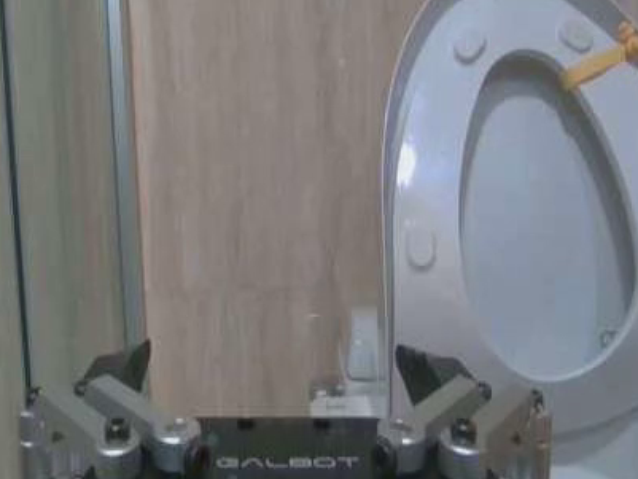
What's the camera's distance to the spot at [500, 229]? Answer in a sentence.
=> The camera sees the spot at [500, 229] at a depth of 70.6 centimeters.
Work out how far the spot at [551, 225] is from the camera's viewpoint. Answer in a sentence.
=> The spot at [551, 225] has a depth from the camera of 70.8 centimeters.
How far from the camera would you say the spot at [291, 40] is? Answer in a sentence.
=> The distance between the lens and the spot at [291, 40] is 93.8 centimeters.
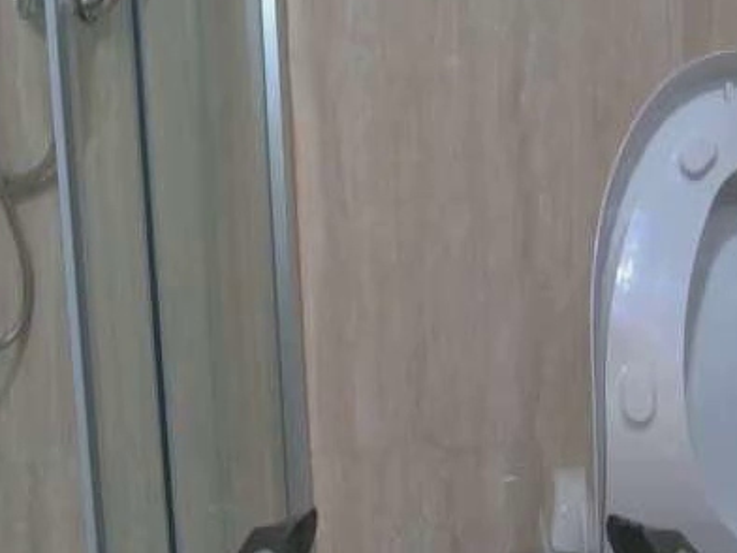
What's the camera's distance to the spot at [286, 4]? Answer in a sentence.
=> The camera sees the spot at [286, 4] at a depth of 100.0 centimeters.
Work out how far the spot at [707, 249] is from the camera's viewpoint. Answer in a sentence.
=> The spot at [707, 249] has a depth from the camera of 63.2 centimeters.
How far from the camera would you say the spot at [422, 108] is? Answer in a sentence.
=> The distance between the lens and the spot at [422, 108] is 96.8 centimeters.
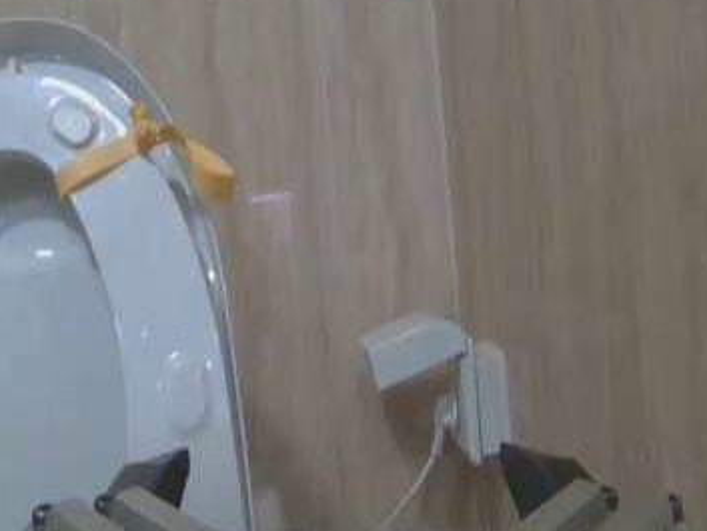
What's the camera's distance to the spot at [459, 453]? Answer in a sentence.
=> The camera sees the spot at [459, 453] at a depth of 83.6 centimeters.
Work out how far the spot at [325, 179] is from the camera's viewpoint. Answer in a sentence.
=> The spot at [325, 179] has a depth from the camera of 86.0 centimeters.
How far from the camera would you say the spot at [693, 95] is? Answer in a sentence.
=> The distance between the lens and the spot at [693, 95] is 45.8 centimeters.
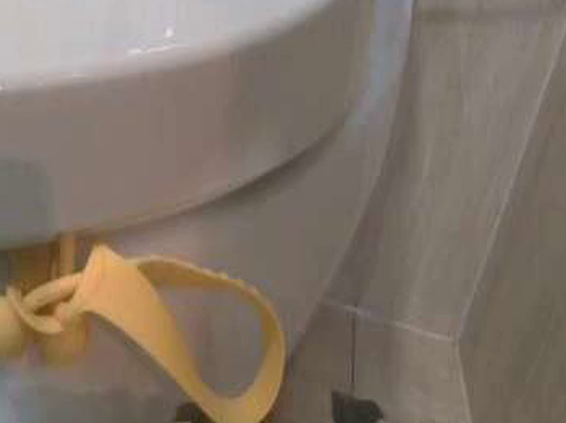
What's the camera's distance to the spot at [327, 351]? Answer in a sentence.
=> The camera sees the spot at [327, 351] at a depth of 84.2 centimeters.
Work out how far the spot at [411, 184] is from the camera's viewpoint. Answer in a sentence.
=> The spot at [411, 184] has a depth from the camera of 84.8 centimeters.
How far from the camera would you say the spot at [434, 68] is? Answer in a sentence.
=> The distance between the lens and the spot at [434, 68] is 79.8 centimeters.
